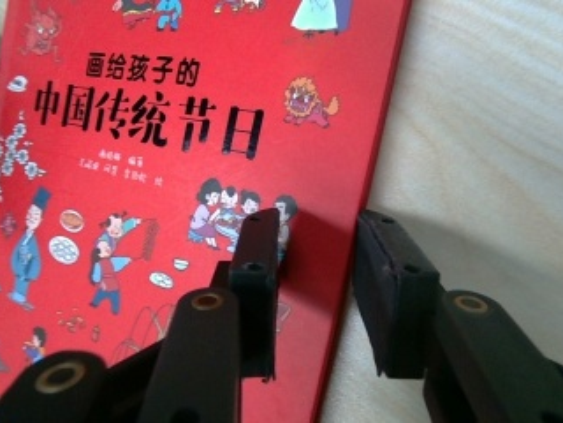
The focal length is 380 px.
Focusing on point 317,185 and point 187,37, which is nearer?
point 317,185

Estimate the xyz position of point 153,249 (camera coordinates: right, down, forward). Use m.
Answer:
(-0.041, 0.012, 0.124)

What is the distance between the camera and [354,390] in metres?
0.112

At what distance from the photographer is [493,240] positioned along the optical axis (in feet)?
0.322

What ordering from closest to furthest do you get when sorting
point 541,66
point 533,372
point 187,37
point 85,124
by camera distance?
1. point 533,372
2. point 541,66
3. point 187,37
4. point 85,124

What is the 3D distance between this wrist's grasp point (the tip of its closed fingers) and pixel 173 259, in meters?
0.044

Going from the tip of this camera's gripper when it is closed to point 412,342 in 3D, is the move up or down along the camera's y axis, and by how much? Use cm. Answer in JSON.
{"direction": "down", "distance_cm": 1.8}

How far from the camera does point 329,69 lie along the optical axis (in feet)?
0.319

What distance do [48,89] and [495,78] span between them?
6.50 inches

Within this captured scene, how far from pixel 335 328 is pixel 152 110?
0.090m

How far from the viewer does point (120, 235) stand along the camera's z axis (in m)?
0.132

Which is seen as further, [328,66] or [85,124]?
[85,124]

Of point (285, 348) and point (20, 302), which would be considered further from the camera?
point (20, 302)

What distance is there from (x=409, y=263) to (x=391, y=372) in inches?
0.83

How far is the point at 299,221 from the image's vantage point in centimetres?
9.9

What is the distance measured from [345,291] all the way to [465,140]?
0.051 m

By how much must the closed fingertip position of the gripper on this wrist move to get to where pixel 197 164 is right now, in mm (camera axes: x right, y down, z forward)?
(-33, -21, 3)

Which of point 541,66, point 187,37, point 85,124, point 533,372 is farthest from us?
point 85,124

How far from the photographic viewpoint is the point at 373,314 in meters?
0.079

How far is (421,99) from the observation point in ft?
0.349

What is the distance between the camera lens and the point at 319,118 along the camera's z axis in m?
0.098

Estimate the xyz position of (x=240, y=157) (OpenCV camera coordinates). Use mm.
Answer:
(-12, -15, 108)

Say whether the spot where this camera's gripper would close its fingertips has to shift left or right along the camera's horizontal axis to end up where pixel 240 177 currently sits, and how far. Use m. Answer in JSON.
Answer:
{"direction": "left", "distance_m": 0.020}

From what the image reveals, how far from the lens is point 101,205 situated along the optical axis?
0.138m

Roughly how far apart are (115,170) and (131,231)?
0.078ft

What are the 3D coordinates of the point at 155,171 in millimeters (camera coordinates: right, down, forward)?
(-41, -13, 125)
